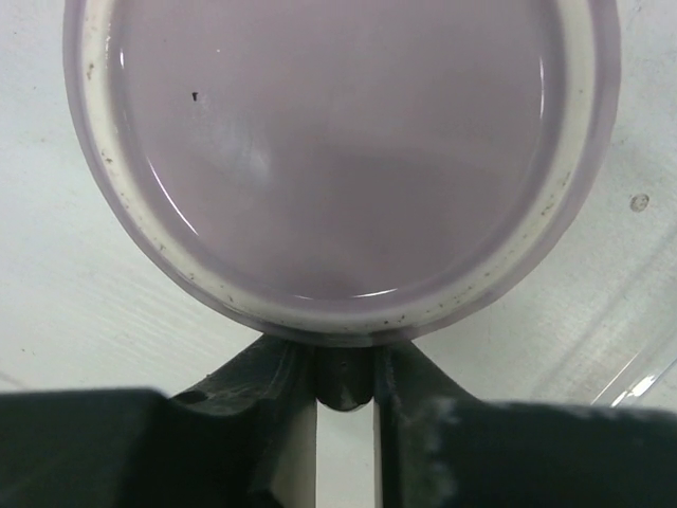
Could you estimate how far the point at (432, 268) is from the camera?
10.6 centimetres
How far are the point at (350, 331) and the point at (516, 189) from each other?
5.0 centimetres
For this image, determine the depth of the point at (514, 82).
9.7 centimetres
